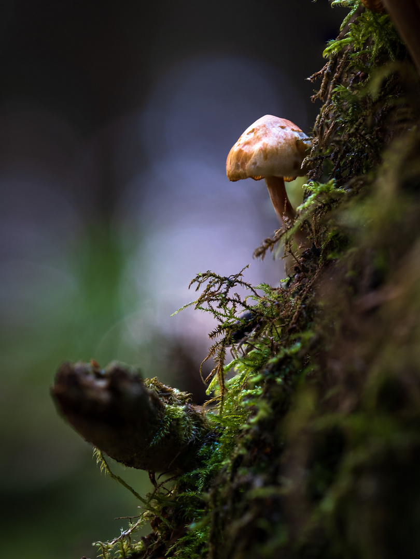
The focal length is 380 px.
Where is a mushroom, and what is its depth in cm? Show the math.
Location: (270, 159)
Edge pixels: (261, 118), (300, 242)
Size in the image = √((300 − 261)² + (242 − 118)²) = 130 px
Actual size ≈ 2.9 cm
Depth = focal length × actual size / size in the image = 380 × 2.9 / 130 = 8.5 cm
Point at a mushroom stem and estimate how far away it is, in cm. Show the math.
Location: (283, 205)
Edge pixels: (269, 176), (303, 245)
Size in the image = √((303 − 269)² + (245 − 176)²) = 77 px
Actual size ≈ 1.9 cm
Depth = focal length × actual size / size in the image = 380 × 1.9 / 77 = 9.4 cm
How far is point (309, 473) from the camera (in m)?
0.035
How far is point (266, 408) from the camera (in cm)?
4.2
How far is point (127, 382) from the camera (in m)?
0.046
